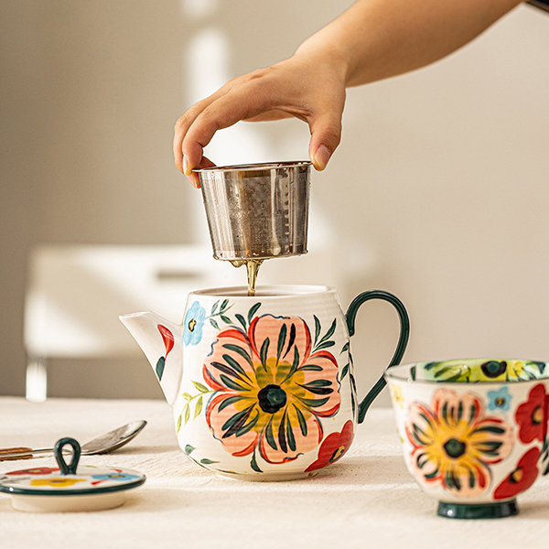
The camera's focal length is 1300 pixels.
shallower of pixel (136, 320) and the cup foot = cup foot
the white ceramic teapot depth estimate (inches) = 37.1
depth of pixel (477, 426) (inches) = 31.9
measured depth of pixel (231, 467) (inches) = 37.3
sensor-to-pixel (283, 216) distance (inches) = 38.4
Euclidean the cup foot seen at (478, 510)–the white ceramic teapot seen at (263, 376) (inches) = 7.6
